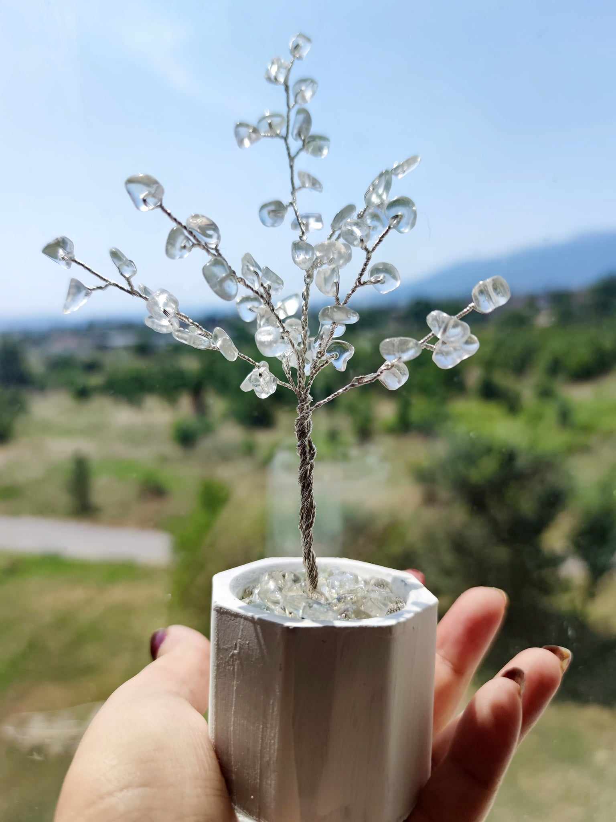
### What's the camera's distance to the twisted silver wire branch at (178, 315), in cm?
23.1 centimeters

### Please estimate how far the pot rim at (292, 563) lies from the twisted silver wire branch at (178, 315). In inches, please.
3.2 inches

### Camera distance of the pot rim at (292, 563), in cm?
25.6 centimeters

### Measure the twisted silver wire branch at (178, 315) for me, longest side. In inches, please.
2.7 inches

